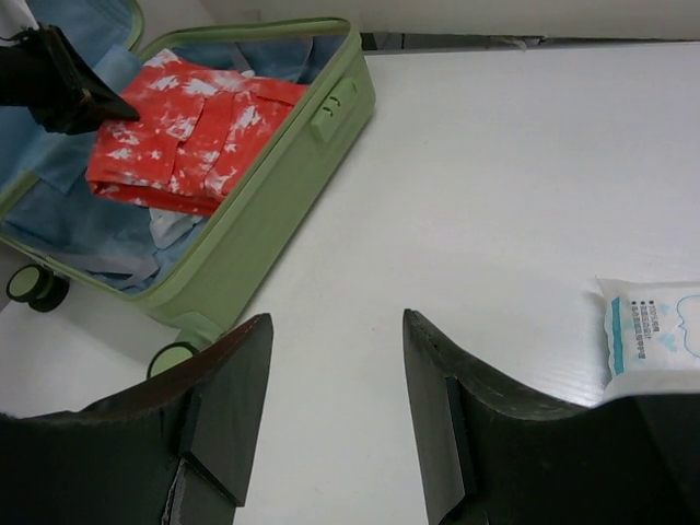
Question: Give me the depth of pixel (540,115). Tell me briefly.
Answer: The estimated depth of pixel (540,115) from the camera is 19.2 inches.

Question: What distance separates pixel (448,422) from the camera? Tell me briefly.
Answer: Pixel (448,422) sits 3.1 inches from the camera.

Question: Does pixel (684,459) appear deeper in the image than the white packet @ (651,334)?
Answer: Nope

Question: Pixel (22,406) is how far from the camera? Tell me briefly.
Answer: Pixel (22,406) lies at roughly 20.4 inches from the camera.

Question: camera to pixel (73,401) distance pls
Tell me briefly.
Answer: The estimated depth of pixel (73,401) from the camera is 19.4 inches.

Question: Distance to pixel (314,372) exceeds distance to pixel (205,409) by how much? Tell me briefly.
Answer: Pixel (314,372) is farther from the camera than pixel (205,409) by 12.7 inches.

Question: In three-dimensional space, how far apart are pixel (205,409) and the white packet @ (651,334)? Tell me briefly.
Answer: As the crow flies, pixel (205,409) to the white packet @ (651,334) is 12.2 inches.

